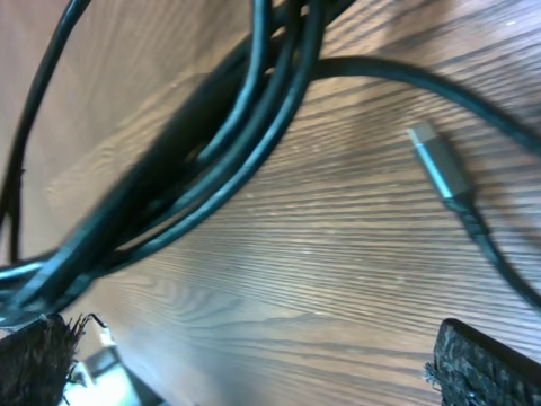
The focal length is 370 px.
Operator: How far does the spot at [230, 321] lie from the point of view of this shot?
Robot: 31.3 cm
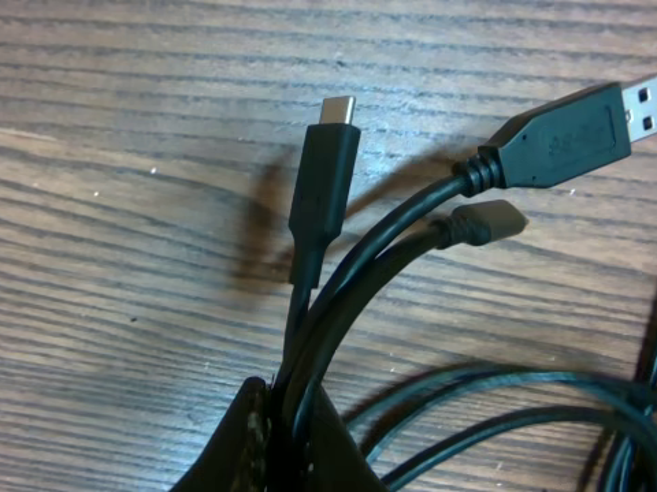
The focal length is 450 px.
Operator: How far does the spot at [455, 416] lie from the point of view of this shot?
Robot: 15.3 cm
